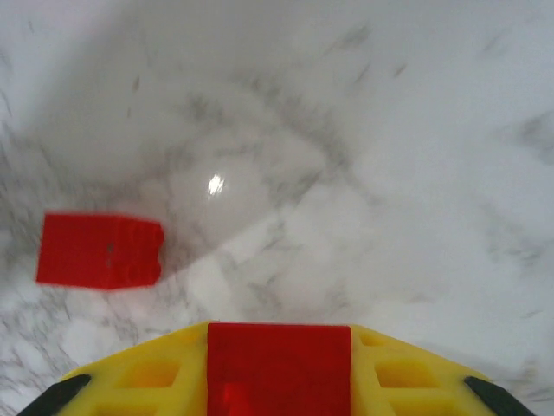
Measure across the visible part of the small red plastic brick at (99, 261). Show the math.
Physical span ≈ 3.0 cm
Edges: (97, 289), (104, 215)
Apparent span = √((104 − 97)² + (289 − 215)²) = 74 px
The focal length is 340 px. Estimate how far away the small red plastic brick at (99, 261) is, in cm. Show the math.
Distance from the camera = focal length × physical span ÷ apparent span = 340 × 3.0 ÷ 74 = 13.8 cm
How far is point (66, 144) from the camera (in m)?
0.19
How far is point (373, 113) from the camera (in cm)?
15.1
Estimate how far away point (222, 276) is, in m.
0.16
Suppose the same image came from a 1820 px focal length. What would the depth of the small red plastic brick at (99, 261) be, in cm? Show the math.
Distance from the camera = focal length × physical span ÷ apparent span = 1820 × 3.0 ÷ 74 = 73.8 cm
